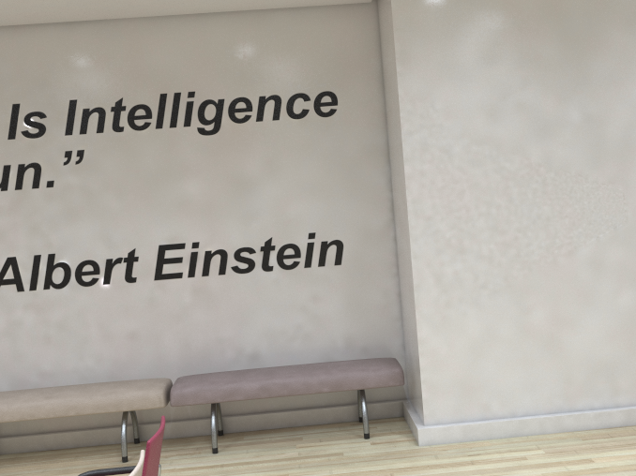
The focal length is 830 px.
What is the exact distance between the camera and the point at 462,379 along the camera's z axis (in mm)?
6268

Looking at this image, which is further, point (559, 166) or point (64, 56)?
point (64, 56)

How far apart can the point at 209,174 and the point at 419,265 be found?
1.98 metres

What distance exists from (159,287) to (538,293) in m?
3.08

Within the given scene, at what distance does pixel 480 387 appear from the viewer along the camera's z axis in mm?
6273

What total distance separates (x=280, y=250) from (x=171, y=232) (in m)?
0.93

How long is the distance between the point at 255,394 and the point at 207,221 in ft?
4.94

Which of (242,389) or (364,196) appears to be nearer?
(242,389)

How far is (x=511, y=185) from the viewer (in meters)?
6.21

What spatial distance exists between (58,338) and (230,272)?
4.96 ft

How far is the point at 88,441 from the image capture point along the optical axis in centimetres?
700

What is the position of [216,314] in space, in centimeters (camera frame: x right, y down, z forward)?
(-85, 64, 704)

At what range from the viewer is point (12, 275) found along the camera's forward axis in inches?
275

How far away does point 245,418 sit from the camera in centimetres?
703

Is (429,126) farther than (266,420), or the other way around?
(266,420)

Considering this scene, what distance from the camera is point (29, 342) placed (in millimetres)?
7006

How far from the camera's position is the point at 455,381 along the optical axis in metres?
6.27

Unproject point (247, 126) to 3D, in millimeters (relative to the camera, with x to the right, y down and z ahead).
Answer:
(-595, -943, 6973)

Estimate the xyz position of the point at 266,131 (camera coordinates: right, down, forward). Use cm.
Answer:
(-43, -90, 698)

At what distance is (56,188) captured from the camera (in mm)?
6953

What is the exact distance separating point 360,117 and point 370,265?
49.6 inches
